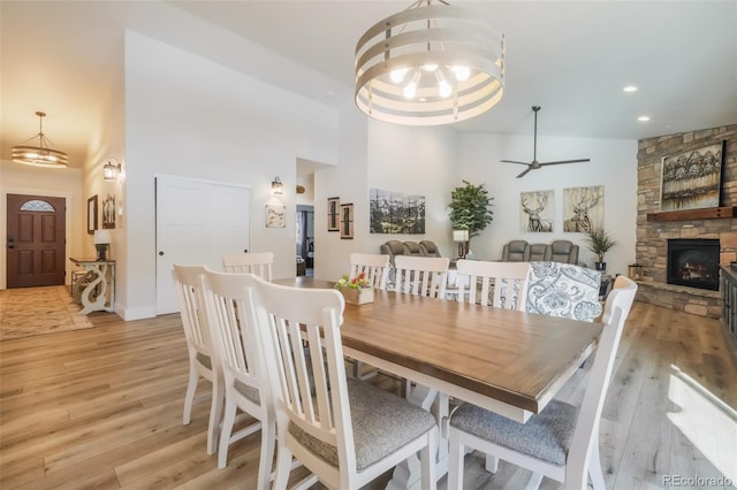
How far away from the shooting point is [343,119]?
22.4 feet

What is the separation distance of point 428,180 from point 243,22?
4848 mm

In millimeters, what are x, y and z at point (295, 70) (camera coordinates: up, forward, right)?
(2735, 5230, -1146)

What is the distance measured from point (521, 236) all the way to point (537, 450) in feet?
23.4

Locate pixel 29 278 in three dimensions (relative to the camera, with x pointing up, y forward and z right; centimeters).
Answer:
(-74, 731, -743)

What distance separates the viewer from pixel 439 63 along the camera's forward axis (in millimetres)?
1519

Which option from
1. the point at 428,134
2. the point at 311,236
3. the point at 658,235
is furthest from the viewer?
the point at 311,236

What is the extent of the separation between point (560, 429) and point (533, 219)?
699cm

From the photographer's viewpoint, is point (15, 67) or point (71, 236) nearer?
point (15, 67)

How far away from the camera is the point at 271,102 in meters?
5.81

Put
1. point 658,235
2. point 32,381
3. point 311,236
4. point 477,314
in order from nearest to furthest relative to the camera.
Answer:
point 477,314 < point 32,381 < point 658,235 < point 311,236

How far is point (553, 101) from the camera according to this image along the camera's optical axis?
5031 millimetres

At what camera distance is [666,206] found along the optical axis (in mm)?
5688

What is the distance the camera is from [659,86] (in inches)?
161

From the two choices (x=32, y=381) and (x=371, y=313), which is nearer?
(x=371, y=313)

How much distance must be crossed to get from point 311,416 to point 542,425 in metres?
0.81

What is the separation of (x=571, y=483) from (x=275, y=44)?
5.10 m

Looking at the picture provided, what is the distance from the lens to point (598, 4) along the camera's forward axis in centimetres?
288

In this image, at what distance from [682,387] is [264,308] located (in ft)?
10.5

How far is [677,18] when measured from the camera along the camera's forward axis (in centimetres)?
286

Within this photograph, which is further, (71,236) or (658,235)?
(71,236)

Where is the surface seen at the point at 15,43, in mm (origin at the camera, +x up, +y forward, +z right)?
(2510, 4145, -4384)

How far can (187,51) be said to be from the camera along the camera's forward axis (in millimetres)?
4793
